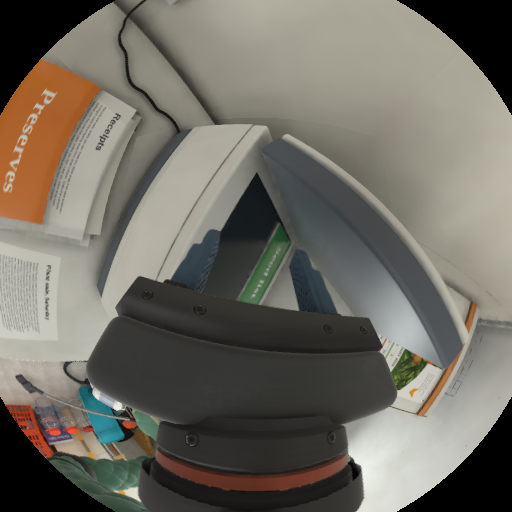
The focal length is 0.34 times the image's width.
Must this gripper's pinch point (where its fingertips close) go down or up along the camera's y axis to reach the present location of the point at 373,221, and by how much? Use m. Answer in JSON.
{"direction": "up", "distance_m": 0.024}

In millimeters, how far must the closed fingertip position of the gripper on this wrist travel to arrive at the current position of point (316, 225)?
114

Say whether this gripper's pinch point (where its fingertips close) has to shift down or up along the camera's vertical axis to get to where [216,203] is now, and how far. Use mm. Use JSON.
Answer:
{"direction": "up", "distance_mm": 54}

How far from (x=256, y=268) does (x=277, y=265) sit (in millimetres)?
131

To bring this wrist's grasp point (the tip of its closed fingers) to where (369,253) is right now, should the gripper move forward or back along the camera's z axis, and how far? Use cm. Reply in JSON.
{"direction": "back", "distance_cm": 2.2}

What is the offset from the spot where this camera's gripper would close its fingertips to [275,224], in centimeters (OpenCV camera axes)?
(4.0, -5.9, 20.5)

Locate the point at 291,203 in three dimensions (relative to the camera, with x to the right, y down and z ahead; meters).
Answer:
(0.055, -0.081, 0.261)

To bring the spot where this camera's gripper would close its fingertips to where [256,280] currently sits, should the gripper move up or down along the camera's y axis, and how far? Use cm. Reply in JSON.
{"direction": "down", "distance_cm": 6.1}

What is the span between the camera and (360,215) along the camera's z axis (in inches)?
5.16

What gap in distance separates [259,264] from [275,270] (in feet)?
0.421

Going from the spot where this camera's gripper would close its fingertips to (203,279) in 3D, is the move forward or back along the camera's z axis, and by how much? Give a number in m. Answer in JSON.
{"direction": "back", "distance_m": 0.052}

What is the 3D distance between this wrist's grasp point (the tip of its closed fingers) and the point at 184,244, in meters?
0.086

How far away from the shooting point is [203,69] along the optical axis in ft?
0.607

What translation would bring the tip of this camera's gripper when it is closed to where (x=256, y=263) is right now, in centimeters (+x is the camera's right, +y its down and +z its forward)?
(0.0, 2.1, 20.9)

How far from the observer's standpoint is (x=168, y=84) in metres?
0.192

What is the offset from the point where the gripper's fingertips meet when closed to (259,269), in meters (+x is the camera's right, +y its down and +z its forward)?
(0.007, 0.035, 0.225)

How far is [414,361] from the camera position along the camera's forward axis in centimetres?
33.8

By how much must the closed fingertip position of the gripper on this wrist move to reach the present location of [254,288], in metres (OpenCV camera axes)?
(-0.004, 0.081, 0.251)

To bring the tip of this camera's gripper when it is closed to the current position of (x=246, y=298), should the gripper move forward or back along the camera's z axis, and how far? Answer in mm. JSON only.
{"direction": "forward", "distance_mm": 236}

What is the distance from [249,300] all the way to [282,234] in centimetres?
17.5
